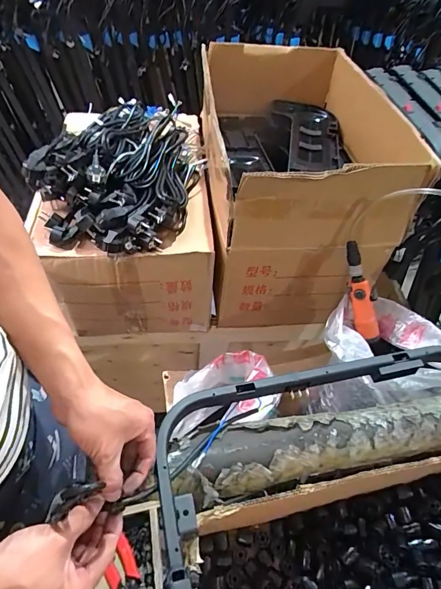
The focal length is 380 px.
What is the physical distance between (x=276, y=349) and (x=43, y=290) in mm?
759

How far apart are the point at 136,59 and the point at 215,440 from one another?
166.4cm

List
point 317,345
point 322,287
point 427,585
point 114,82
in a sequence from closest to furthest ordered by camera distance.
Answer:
point 427,585
point 322,287
point 317,345
point 114,82

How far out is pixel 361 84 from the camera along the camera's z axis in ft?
2.973

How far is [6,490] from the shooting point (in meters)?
0.402

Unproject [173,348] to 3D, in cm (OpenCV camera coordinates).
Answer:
(-12.3, 14.0, 100.3)

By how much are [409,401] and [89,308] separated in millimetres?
593

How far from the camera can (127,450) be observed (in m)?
0.416

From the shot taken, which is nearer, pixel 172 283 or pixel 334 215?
pixel 334 215

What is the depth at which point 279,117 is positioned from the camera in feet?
3.465

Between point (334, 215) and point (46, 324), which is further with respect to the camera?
point (334, 215)

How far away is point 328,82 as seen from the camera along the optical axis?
1.009 m

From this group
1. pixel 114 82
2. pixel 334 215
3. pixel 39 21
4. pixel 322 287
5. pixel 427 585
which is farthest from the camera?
pixel 114 82

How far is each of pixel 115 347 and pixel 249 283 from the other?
39.2 centimetres

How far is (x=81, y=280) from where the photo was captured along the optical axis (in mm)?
716

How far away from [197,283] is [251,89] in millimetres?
614

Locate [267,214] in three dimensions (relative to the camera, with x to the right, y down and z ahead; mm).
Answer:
(82, -140, 673)

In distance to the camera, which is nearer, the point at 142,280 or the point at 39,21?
the point at 142,280

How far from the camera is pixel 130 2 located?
150.3 cm

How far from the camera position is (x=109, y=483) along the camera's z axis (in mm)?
375

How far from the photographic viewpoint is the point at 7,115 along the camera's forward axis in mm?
1647

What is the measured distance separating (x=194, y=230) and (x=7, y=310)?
0.447 m

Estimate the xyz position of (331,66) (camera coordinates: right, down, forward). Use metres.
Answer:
(0.285, -0.586, 0.990)
